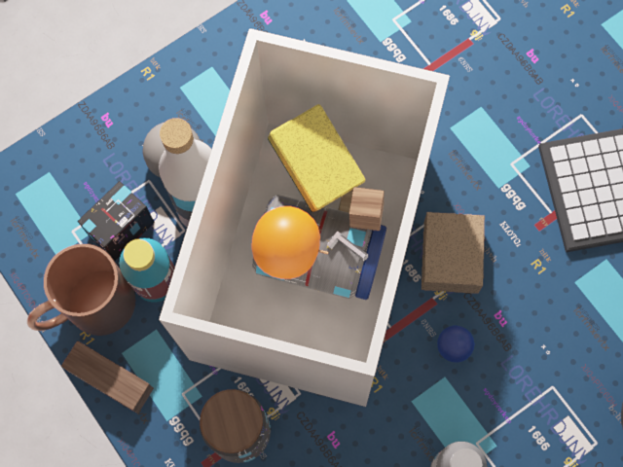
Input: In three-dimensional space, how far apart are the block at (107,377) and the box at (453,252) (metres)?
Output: 0.396 m.
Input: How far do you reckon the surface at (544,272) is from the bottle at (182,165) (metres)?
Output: 0.431 m.
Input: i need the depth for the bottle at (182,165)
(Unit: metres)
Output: 1.048 m.
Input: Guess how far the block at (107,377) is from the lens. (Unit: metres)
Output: 1.141 m.
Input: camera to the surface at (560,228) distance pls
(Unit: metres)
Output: 1.208 m.
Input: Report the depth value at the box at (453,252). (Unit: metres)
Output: 1.167 m.
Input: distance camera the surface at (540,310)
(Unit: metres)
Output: 1.188 m.
